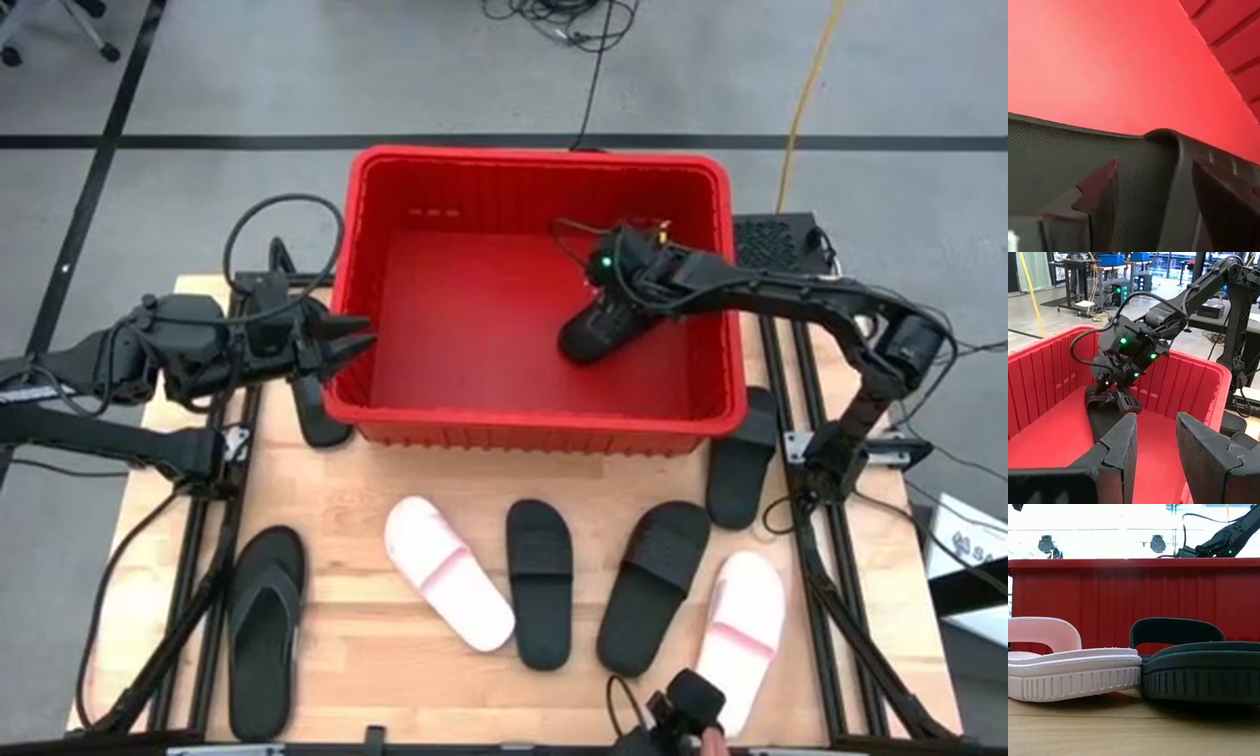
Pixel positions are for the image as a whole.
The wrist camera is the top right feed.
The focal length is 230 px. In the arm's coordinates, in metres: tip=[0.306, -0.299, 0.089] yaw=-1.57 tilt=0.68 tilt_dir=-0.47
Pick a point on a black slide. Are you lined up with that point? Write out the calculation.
Black slide: at (1014, 164)
Spot straight below the gripper: (1114, 173)
Offset right in the picture: about -0.069 m
Offset up in the picture: about 0.003 m
Picture right, in the arm's axes = (cos(yaw), sin(yaw)) = (cos(-1.57), sin(-1.57)) = (0.001, -1.000)
Picture up, in the arm's axes = (-sin(yaw), cos(yaw)) = (1.000, 0.001)
Move = offset right * picture right + offset up * picture up = -0.069 * (0.001, -1.000) + 0.003 * (1.000, 0.001) = (0.003, 0.069) m
New position = tip + move = (0.306, -0.299) + (0.003, 0.069) = (0.309, -0.230) m
Distance to move = sqrt(0.003^2 + 0.069^2) = 0.069 m
Lined up (within 0.02 m)? 0.069 >= 0.02, so no
